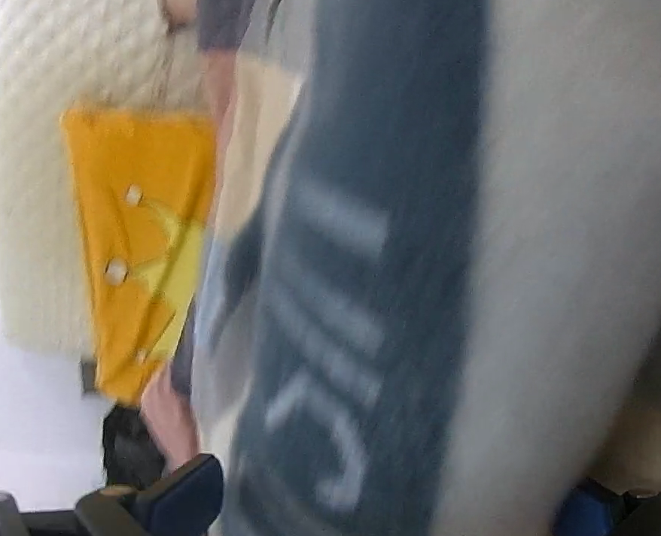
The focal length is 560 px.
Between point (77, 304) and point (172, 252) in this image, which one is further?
point (77, 304)

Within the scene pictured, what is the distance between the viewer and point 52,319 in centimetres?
124.0

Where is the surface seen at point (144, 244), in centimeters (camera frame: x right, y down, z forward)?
(-35.3, -5.0, 101.8)

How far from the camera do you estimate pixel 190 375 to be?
0.893 metres

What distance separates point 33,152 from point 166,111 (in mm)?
306

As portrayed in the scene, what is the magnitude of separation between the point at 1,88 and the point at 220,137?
22.85 inches

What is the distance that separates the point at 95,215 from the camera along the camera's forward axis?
1.019 meters

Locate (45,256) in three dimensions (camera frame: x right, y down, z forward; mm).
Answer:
(-652, -40, 1157)

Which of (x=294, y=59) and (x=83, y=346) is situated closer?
(x=294, y=59)

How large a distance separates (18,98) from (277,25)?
2.283 feet

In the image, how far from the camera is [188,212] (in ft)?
3.145

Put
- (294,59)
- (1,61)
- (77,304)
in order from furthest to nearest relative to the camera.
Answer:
1. (77,304)
2. (1,61)
3. (294,59)

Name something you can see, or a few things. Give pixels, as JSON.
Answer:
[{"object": "garment", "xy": [634, 225]}]

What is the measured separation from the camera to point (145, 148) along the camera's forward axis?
96.5cm

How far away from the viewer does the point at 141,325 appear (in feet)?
3.568

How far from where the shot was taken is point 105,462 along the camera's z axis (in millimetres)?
1397

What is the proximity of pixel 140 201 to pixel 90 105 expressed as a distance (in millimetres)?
248

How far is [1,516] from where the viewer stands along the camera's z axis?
0.073 metres
